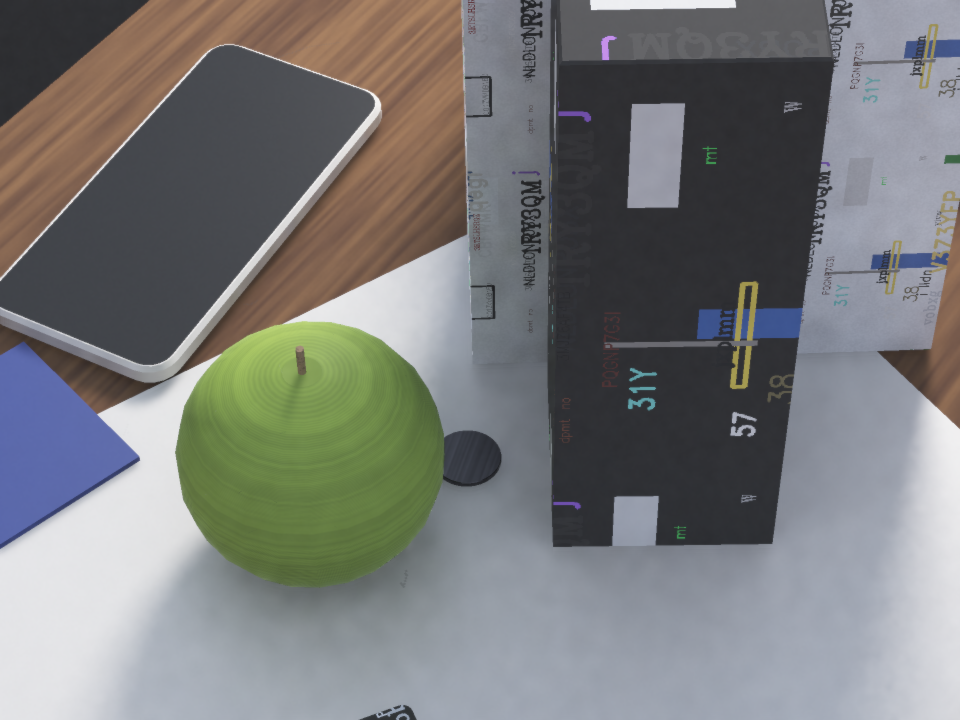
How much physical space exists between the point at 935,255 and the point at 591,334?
0.495ft

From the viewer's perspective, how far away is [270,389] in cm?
68.9

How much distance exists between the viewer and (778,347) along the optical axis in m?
0.672

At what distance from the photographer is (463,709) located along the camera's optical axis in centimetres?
70.3

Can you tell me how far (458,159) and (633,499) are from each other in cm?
18.9

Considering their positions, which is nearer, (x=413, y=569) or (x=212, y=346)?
(x=413, y=569)

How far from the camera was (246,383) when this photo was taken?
69.2 cm

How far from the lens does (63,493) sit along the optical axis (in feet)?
2.484

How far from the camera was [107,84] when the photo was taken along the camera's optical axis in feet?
2.928

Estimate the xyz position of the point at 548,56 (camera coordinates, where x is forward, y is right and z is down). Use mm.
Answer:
(692, 20, -89)

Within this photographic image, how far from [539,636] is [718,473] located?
0.243ft

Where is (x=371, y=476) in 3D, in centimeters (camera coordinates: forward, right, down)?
(68.5, -3.2, 3.4)

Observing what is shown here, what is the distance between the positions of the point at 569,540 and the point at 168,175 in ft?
0.705

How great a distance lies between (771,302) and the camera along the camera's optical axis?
2.158 ft

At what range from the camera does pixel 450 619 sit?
2.377 feet

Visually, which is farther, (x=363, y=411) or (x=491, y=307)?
(x=491, y=307)
